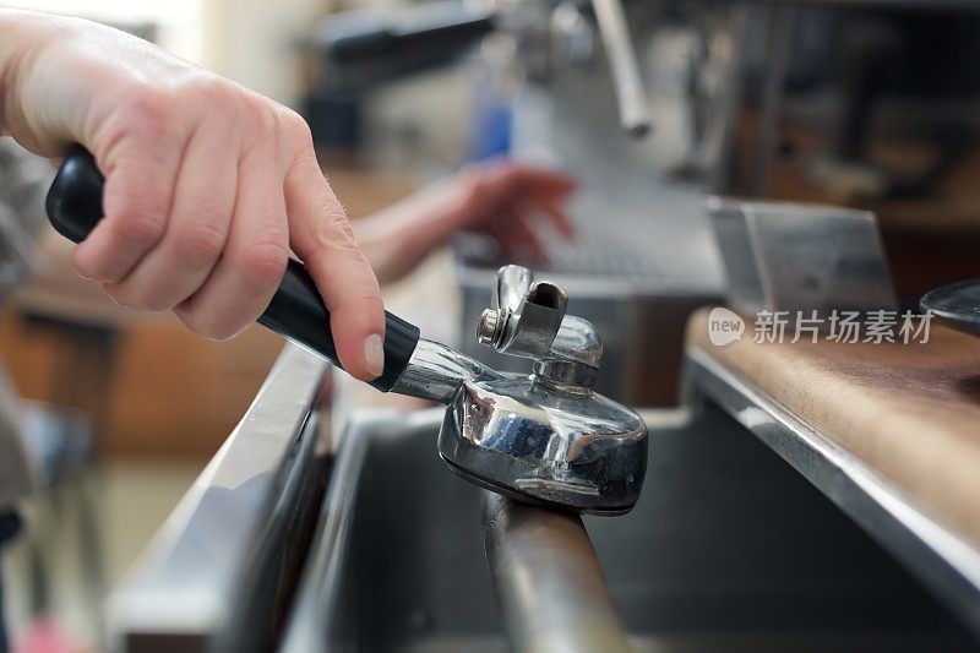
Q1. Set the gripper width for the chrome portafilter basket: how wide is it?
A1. Approximately 63 mm

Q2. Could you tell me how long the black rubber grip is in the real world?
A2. Approximately 121 mm

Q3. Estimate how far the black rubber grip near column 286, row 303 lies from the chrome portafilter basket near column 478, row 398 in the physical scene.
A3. Approximately 68 mm

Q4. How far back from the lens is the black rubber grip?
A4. Approximately 408 mm

